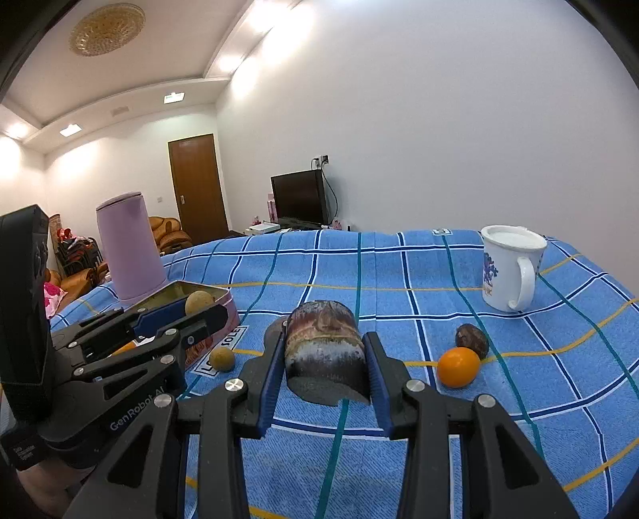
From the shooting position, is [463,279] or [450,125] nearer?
[463,279]

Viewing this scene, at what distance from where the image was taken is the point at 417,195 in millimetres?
1302

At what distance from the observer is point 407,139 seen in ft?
3.950

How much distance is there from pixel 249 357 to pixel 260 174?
291.6 centimetres

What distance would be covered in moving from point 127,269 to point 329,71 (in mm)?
1896

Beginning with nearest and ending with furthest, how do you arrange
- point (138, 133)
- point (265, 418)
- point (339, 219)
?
point (265, 418), point (339, 219), point (138, 133)

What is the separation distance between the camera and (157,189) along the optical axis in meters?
3.333

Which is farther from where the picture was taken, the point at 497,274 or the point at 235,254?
the point at 235,254

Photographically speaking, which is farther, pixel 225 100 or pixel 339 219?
pixel 225 100

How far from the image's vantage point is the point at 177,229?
3.359 metres

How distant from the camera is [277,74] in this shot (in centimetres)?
184.6

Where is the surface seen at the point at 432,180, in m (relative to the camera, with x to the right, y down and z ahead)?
(0.607, -0.526, 1.190)

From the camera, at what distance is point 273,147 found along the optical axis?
7.631 ft

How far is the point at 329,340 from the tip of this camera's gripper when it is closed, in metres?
0.033

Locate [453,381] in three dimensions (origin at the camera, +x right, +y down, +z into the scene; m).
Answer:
(0.108, 0.088, 0.169)

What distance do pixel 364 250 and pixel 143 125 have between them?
15.538 ft

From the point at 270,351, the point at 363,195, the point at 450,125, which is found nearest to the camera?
the point at 270,351

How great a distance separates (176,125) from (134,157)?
0.932 m

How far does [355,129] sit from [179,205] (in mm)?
3505

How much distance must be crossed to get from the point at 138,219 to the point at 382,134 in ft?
4.643

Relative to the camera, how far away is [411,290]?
34.5 cm

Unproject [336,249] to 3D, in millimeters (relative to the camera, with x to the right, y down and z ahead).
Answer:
(24, -45, 427)

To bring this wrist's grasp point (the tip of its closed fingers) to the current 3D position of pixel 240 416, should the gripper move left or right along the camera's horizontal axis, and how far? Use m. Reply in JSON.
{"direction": "left", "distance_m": 0.026}

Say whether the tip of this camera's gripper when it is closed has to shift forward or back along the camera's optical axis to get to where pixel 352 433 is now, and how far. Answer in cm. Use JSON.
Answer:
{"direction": "forward", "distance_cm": 2.4}

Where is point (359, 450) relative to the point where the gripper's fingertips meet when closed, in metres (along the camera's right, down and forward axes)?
(0.025, 0.085, 0.009)

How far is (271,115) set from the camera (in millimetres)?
2175

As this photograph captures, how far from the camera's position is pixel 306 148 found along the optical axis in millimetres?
1931
